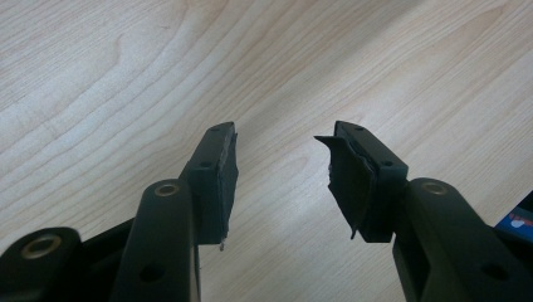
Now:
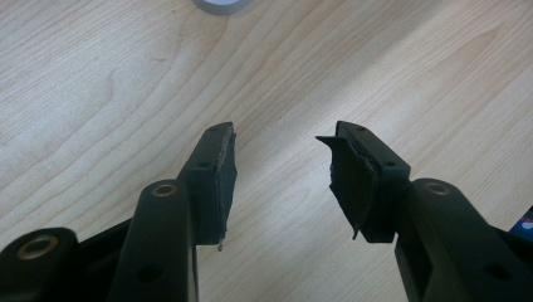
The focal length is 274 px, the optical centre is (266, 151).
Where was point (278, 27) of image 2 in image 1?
out of view
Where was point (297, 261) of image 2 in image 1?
[294, 228]
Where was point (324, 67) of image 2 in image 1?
[326, 38]
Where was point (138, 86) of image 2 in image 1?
[144, 51]
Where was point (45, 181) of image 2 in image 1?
[53, 139]
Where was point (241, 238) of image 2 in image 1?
[239, 203]
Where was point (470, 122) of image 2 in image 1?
[474, 99]
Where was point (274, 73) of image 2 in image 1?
[276, 43]
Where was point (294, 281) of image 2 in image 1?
[291, 248]
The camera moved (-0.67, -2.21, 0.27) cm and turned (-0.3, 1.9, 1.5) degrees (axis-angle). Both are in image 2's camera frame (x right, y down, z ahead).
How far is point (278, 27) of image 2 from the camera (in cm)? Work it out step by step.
Match in image 1: out of view, so can't triangulate
Estimated depth ≈ 18.0 cm
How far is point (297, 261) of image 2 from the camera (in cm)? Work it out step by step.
Match in image 1: (294, 228)
Lens distortion: small
Without the rotation = (294, 228) rotated by (0.3, -1.9, -1.5) degrees = (287, 226)
Parallax in y = 226 − 261 = -35 px
Pixels from centre = 226 − 151 = 75 px
Depth = (focal length × move down − pixels from centre × move ahead) ÷ parallax = (274 × (-2.21) − 75 × 0.27) ÷ (-35) = (-605.54 − 20.25) ÷ (-35) = -625.79 ÷ (-35) = 17.9 cm
